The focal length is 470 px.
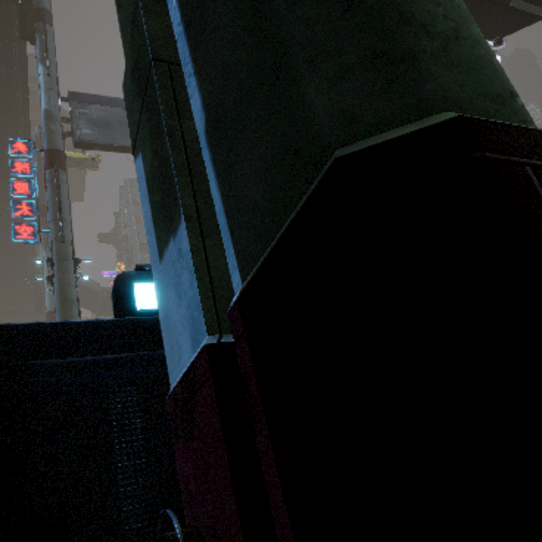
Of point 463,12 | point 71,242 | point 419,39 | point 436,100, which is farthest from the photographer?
point 71,242

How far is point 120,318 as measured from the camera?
141 inches

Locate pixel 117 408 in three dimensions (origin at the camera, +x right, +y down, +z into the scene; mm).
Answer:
(-1045, 940, 3082)

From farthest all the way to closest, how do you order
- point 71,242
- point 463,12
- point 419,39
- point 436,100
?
1. point 71,242
2. point 463,12
3. point 419,39
4. point 436,100

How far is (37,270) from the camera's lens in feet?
165

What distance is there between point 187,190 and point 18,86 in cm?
3610

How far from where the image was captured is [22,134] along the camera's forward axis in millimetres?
35802

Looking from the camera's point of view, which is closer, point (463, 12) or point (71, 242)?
point (463, 12)

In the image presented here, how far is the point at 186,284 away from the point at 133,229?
6741 cm

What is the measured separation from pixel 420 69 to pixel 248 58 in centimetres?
64

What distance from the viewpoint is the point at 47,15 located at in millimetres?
24216

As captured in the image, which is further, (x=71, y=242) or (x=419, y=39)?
(x=71, y=242)

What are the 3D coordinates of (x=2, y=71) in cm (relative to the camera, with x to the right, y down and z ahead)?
(-1706, -1244, 3078)

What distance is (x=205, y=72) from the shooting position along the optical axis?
6.61 feet

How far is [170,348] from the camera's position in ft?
8.61

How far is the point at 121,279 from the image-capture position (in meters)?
3.78

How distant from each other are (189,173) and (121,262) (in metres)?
71.0

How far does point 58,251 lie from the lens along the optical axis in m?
17.9

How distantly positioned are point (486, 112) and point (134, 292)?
9.98ft

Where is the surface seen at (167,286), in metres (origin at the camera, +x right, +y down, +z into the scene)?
(-0.59, 0.10, 2.65)

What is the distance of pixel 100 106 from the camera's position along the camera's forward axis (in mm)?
24428

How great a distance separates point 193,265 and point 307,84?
112cm

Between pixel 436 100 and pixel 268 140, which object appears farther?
pixel 268 140
